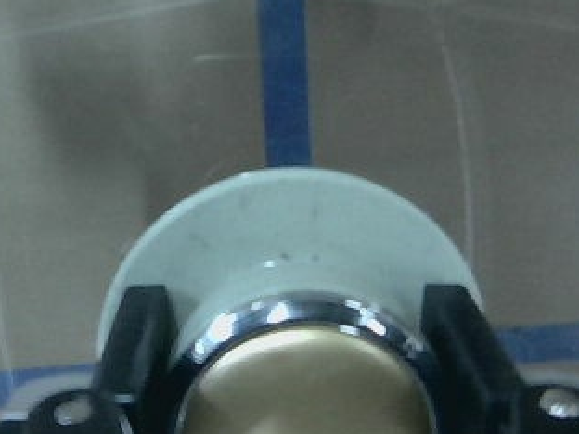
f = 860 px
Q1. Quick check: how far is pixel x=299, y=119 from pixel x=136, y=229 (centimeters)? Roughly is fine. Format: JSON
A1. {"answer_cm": 5}

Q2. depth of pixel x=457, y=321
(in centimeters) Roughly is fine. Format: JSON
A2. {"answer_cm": 14}

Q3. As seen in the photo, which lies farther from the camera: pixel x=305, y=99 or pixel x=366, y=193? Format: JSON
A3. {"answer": "pixel x=305, y=99"}

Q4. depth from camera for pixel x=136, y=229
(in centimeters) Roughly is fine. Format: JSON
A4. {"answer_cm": 20}

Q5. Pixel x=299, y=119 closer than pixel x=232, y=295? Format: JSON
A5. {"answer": false}

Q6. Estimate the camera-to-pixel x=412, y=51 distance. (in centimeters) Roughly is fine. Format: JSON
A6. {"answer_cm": 20}

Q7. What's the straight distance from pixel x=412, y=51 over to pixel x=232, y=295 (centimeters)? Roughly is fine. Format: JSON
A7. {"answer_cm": 8}

